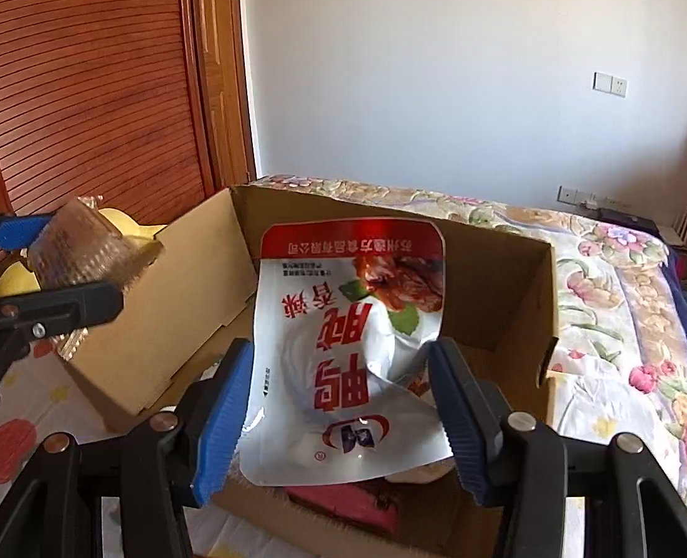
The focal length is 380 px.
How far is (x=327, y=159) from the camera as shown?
2.070 metres

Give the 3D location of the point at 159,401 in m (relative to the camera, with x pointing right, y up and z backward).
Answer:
(-0.160, -0.109, -0.296)

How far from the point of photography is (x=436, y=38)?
146.3cm

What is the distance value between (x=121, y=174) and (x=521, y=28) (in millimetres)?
1650

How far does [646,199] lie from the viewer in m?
1.443

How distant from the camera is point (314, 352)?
118 mm

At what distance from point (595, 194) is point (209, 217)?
6.138 ft

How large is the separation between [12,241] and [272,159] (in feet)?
7.178

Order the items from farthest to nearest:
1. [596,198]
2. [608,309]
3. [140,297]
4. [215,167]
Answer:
[596,198] → [215,167] → [608,309] → [140,297]

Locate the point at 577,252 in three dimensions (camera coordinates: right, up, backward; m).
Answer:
(0.649, 0.064, -0.924)

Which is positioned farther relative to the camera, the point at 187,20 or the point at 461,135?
the point at 461,135

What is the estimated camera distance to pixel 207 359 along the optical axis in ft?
1.099

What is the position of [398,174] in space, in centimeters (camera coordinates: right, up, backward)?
(29.0, 54.7, -195.8)

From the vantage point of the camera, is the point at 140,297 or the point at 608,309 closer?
the point at 140,297

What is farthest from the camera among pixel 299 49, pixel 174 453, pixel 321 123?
pixel 321 123

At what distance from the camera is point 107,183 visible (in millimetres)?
820

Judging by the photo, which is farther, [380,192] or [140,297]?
[380,192]

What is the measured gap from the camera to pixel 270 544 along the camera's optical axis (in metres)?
0.203

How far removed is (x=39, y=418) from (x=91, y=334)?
0.140 metres

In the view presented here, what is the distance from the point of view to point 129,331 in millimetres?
271

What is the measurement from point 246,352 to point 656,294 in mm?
1058

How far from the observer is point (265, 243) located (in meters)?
0.134

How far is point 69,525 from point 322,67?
2.044 metres
